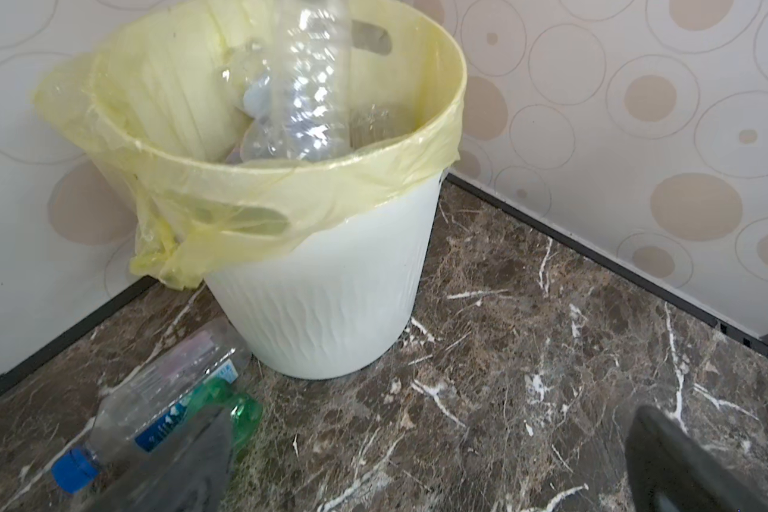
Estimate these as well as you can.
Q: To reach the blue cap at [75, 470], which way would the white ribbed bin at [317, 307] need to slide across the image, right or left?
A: Left
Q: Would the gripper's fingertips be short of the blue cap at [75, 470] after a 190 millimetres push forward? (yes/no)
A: No
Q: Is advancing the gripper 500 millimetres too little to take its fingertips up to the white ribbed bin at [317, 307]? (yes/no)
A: No
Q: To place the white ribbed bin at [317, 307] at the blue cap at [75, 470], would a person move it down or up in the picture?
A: Down
